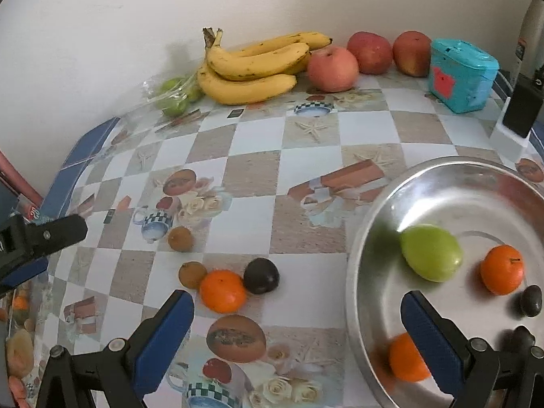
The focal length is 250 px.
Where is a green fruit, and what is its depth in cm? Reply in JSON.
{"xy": [431, 251], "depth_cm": 15.2}
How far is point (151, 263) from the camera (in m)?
0.233
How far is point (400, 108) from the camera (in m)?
0.272
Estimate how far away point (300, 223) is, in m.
0.221
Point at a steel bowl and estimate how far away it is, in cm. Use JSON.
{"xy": [478, 200], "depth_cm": 18.8}
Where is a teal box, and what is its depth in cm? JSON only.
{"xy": [462, 73], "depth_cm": 20.3}
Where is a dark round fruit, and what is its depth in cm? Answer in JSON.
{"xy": [261, 274], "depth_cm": 18.3}
